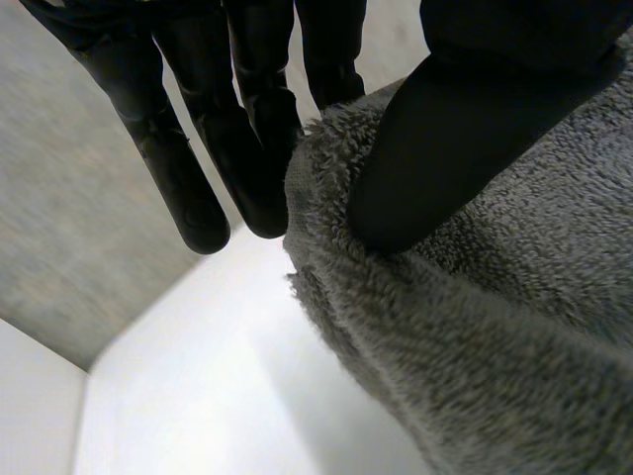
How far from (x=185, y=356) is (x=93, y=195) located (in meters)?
0.275

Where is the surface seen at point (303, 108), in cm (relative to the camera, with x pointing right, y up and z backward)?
(-2.4, 22.4, -65.6)

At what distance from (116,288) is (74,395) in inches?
6.22

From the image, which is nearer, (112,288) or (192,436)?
(192,436)

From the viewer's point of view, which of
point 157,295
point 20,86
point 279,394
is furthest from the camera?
point 157,295

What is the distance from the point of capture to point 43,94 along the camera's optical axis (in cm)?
49.9

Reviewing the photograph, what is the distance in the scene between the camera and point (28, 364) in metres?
0.507

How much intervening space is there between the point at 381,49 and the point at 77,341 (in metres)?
0.705

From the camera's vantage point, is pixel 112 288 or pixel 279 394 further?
pixel 112 288

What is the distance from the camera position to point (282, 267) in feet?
1.628

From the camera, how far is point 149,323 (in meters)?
0.593

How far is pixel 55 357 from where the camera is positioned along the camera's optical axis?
0.565 m

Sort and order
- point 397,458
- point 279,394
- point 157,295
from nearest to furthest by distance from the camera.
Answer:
point 397,458 < point 279,394 < point 157,295

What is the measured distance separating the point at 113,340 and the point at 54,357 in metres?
0.080

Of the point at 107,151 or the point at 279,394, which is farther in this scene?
the point at 107,151

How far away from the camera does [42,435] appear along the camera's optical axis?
0.431m

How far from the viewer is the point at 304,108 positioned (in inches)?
25.87

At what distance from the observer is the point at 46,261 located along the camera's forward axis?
554 millimetres

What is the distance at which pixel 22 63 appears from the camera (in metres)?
0.482

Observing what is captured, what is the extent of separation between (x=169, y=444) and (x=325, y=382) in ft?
0.579

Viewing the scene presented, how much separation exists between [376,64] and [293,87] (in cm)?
16.9

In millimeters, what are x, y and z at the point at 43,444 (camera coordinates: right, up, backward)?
(-301, -224, -423)

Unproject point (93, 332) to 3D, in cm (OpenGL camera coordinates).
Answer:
(-35.2, -14.4, -60.7)
